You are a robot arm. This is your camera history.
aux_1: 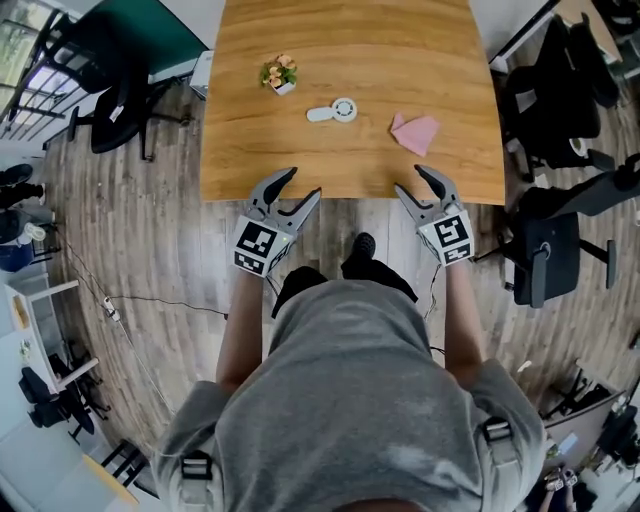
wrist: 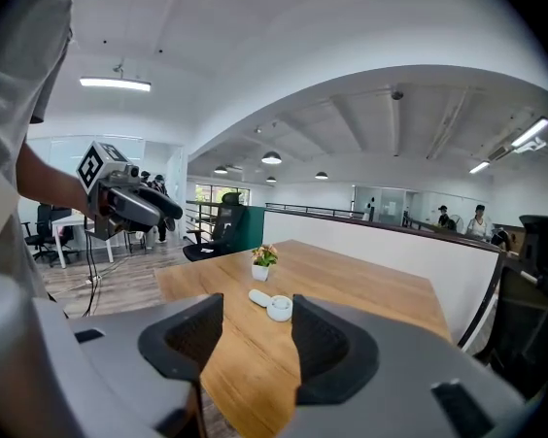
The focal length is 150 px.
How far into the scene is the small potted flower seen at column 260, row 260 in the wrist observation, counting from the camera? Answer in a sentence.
The scene depth at the small potted flower seen at column 260, row 260 in the wrist observation is 53.3 cm.
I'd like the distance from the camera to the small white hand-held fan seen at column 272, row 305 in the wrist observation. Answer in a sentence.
The distance from the camera to the small white hand-held fan seen at column 272, row 305 in the wrist observation comes out to 36.9 cm.
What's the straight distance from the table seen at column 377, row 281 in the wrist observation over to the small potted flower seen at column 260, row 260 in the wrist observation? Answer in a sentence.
The direct distance between the table seen at column 377, row 281 in the wrist observation and the small potted flower seen at column 260, row 260 in the wrist observation works out to 57.6 cm.
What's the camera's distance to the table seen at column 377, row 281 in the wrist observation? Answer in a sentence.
From the look of it, the table seen at column 377, row 281 in the wrist observation is 60.7 cm from the camera.
